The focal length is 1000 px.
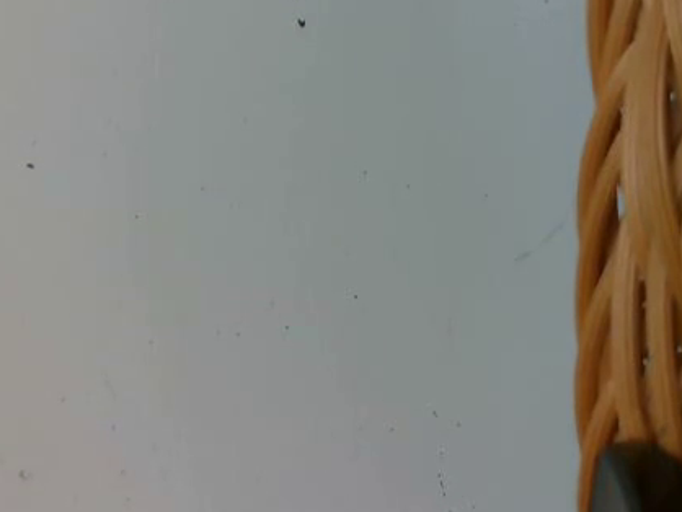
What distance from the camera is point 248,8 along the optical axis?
0.308m

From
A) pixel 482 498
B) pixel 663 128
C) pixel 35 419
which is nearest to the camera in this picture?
pixel 663 128

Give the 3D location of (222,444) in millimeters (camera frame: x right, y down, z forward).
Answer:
(-35, 56, 299)

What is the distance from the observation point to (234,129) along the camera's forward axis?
30.3cm

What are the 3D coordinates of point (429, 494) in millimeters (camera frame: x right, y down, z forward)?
(29, 79, 334)

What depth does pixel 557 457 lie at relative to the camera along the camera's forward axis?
14.19 inches

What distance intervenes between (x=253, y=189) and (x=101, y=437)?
0.278 ft

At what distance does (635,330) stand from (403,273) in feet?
0.740

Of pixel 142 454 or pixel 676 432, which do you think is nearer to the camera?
pixel 676 432

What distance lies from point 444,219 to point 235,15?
0.099m

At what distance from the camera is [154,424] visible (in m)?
0.290

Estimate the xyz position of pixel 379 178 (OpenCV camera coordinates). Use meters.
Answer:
(0.013, -0.026, 0.329)

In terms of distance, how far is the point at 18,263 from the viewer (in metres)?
0.274

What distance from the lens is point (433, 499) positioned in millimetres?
335

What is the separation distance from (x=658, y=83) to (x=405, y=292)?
23.4 cm

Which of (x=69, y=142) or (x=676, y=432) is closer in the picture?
(x=676, y=432)

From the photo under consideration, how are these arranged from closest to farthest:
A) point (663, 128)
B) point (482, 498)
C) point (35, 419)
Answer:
point (663, 128) → point (35, 419) → point (482, 498)

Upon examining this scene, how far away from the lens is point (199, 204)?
0.298 meters

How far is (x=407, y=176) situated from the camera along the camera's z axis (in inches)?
13.20

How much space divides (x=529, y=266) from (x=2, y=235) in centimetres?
18.1

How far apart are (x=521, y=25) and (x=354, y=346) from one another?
0.442 feet

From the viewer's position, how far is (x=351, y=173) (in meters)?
0.324
